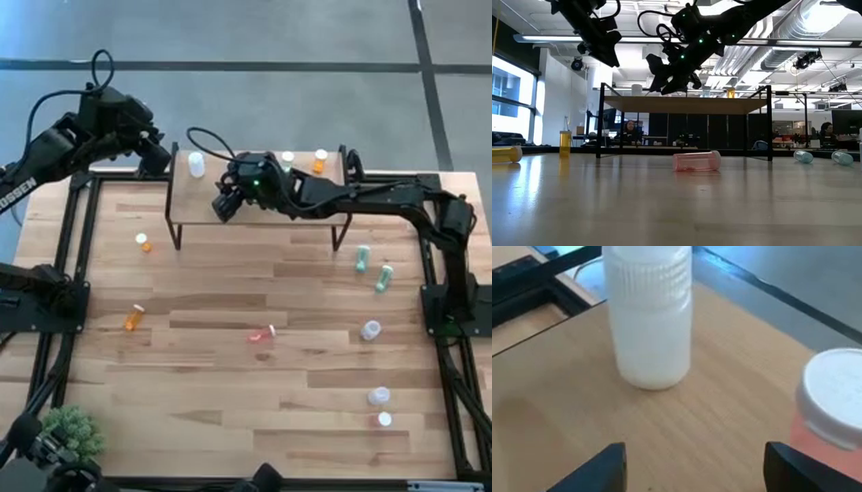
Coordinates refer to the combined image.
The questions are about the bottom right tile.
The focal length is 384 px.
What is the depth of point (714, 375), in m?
0.175
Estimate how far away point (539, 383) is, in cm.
17.3
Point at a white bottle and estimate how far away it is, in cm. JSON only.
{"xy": [650, 306], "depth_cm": 14.2}
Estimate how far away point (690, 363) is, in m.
0.176
